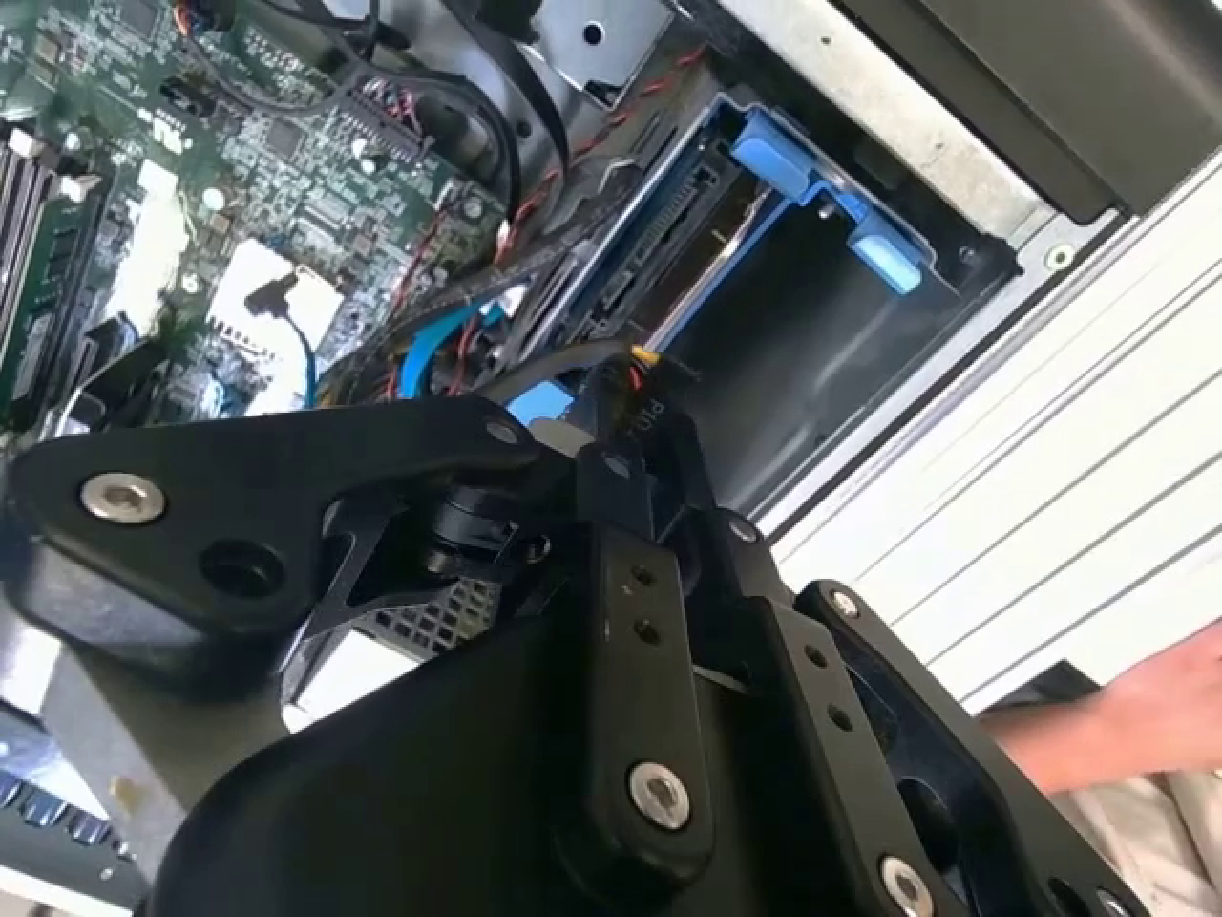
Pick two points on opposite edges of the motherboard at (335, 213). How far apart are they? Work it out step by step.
Actual size ~ 17.3 cm
Endpoints: (65, 213), (503, 213)
Apparent size = 503 - 65 = 438 px
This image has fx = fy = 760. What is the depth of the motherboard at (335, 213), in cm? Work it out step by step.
Distance = focal length * actual size / apparent size = 760 * 17.3 / 438 = 30.0 cm
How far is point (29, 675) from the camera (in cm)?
6.7
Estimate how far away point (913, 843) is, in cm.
7.2
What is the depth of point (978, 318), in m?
0.153
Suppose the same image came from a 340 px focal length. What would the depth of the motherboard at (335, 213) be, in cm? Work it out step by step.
Distance = focal length * actual size / apparent size = 340 * 17.3 / 438 = 13.4 cm
